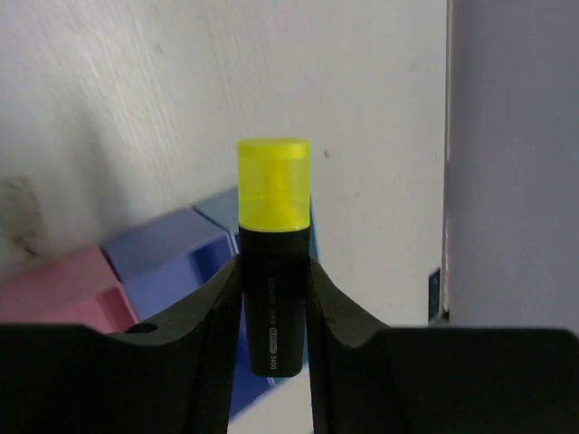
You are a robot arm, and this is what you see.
In this image, the point at x=201, y=118 is behind the point at x=171, y=309 by roughly 19 centimetres.
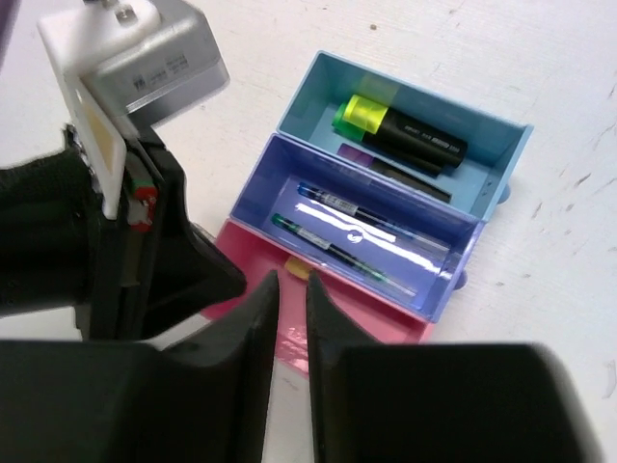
In this image, the point at x=301, y=243 is behind the point at x=200, y=379 by roughly 29 centimetres.
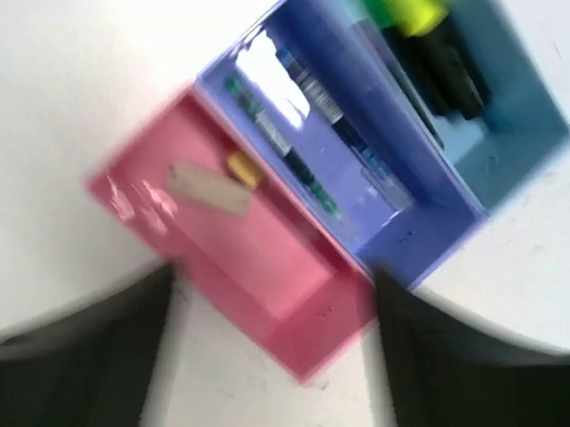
In this image, the point at x=182, y=29 is behind the point at x=478, y=343 by roughly 19 centimetres.
